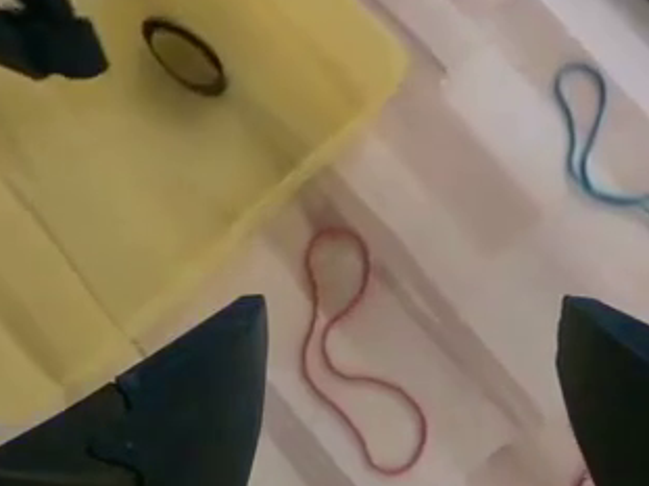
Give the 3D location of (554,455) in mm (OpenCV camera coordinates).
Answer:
(122, 113, 357)

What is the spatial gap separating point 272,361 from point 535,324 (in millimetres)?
144

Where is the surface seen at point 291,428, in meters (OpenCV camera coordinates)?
(-0.017, 0.097, 0.360)

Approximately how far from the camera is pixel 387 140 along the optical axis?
1.256ft

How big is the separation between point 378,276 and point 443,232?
4.4cm

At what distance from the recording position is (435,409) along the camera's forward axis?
0.361m

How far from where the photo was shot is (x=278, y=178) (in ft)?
1.244

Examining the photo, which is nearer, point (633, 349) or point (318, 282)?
point (633, 349)

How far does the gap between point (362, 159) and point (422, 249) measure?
0.061 meters

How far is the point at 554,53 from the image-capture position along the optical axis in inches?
15.33

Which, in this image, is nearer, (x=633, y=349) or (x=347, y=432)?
(x=633, y=349)

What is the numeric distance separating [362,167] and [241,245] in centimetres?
8.0

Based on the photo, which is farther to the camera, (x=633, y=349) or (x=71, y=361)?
(x=71, y=361)

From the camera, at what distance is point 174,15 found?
0.394 metres

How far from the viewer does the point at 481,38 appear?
391 millimetres

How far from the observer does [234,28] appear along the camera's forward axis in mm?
392

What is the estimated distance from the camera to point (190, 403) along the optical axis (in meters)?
0.073
